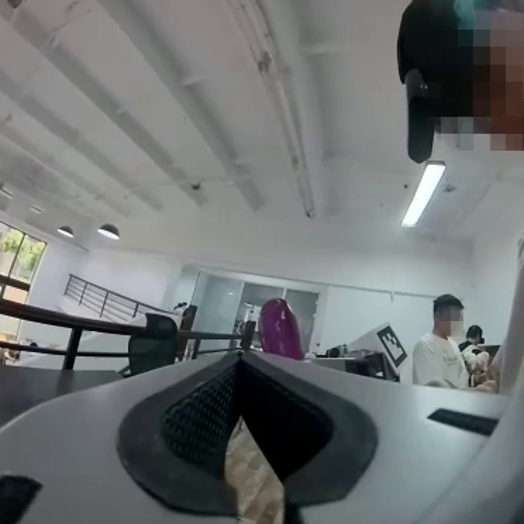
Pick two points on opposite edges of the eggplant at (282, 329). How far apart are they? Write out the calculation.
Real size ≈ 4.2 cm
Endpoints: (260, 334), (297, 327)
Apparent size = √((297 - 260)² + (334 - 327)²) = 38 px
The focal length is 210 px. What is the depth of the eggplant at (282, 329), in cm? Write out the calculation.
Depth = focal length × real size / apparent size = 210 × 4.2 / 38 = 23.2 cm
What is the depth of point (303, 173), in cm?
291.8
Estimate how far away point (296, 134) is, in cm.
227.3
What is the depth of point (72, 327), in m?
1.05
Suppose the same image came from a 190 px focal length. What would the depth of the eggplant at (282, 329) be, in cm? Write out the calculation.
Depth = focal length × real size / apparent size = 190 × 4.2 / 38 = 21.0 cm
